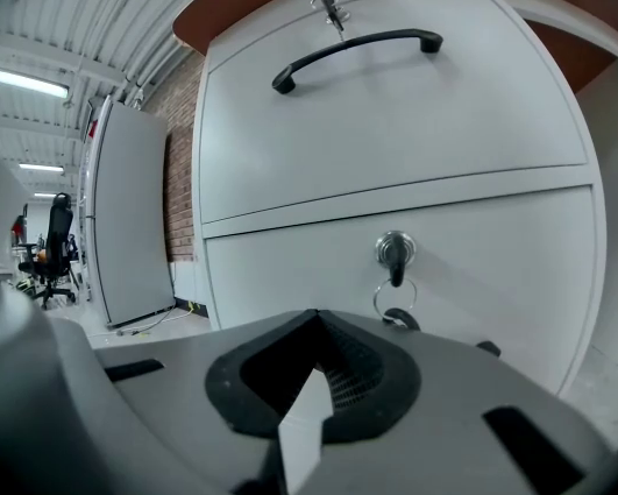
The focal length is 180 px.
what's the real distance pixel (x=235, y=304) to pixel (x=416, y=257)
0.132m.
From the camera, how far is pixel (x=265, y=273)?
0.119m.
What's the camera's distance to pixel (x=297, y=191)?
0.101m.
